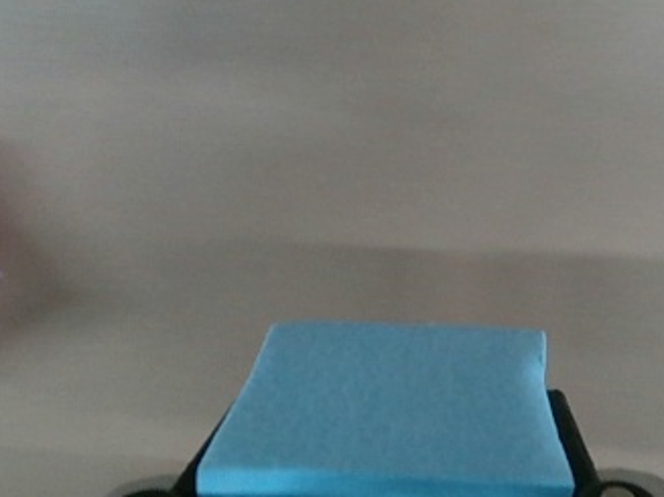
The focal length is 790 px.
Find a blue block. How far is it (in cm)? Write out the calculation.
Position in the image: (386, 481)
Edges: (197, 473), (569, 473)
Span in the image = 569 - 197 = 372 px
Actual span: about 5.8 cm
Distance from the camera = focal length * actual span / span in the image = 790 * 5.8 / 372 = 12.3 cm
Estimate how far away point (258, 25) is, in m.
0.23
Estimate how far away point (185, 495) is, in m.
0.12
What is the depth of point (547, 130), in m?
0.22
